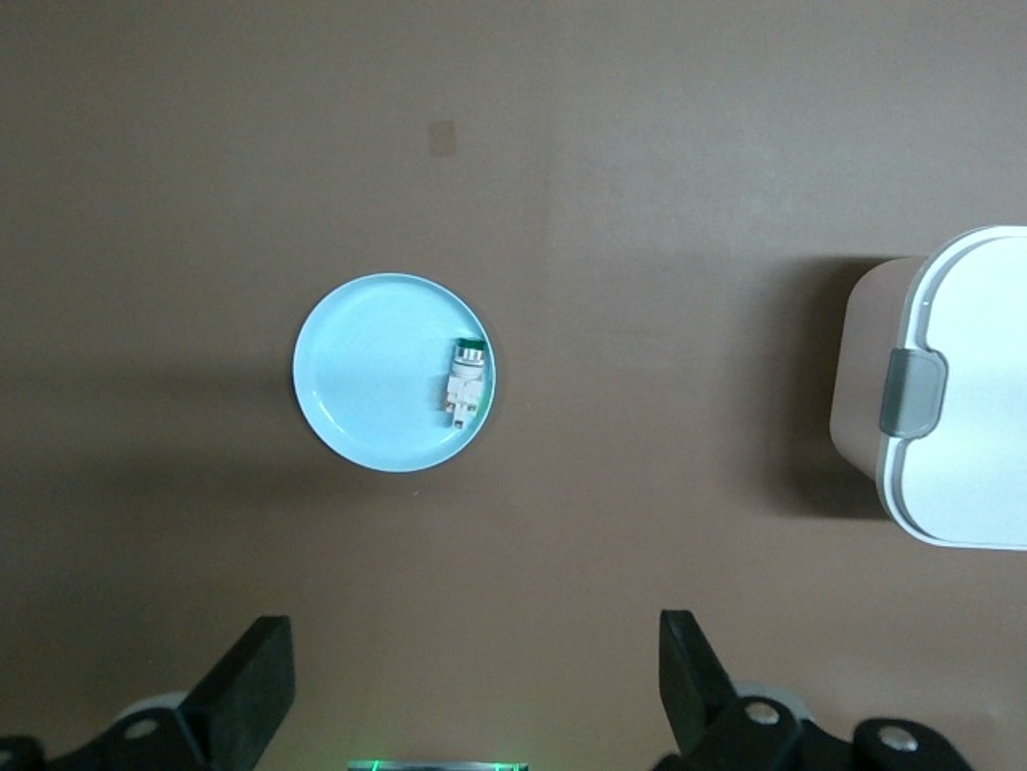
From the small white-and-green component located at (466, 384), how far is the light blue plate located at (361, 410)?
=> 11.1 centimetres
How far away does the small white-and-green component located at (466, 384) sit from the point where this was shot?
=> 55.4 centimetres
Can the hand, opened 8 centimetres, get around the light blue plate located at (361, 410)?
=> no
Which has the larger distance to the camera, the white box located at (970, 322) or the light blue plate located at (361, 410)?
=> the light blue plate
